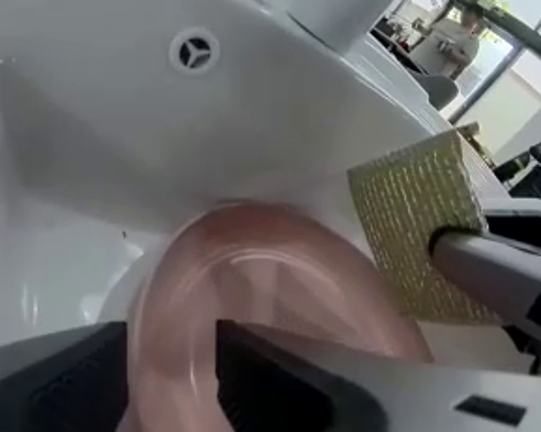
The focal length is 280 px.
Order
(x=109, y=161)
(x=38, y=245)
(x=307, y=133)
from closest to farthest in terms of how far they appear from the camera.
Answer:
(x=38, y=245), (x=109, y=161), (x=307, y=133)

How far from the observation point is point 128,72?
11.7cm

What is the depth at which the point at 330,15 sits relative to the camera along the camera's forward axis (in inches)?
6.43

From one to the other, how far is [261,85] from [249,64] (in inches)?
0.61

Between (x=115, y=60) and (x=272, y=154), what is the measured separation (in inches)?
4.84

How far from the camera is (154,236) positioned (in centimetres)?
18.1

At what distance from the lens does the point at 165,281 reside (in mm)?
130

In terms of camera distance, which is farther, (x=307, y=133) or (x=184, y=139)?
(x=307, y=133)

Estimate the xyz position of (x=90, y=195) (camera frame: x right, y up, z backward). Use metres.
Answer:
(-0.109, 0.011, -0.148)

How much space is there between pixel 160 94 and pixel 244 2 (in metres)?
0.07

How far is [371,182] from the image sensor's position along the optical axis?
0.589 feet

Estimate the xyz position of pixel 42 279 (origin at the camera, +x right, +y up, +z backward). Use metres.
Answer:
(-0.116, -0.038, -0.114)

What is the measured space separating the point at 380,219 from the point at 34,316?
0.661 ft

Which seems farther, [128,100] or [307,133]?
[307,133]

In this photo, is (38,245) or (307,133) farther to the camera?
(307,133)

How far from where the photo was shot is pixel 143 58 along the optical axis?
0.382 feet

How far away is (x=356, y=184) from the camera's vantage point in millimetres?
178

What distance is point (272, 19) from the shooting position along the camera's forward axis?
13.7 centimetres

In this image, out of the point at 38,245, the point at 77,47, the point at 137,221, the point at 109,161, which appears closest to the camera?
the point at 77,47

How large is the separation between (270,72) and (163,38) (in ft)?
0.22

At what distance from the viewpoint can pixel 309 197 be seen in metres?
0.26

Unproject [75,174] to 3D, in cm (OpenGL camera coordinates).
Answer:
(-11.3, 2.3, -13.7)

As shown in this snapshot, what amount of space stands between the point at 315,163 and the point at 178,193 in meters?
0.11
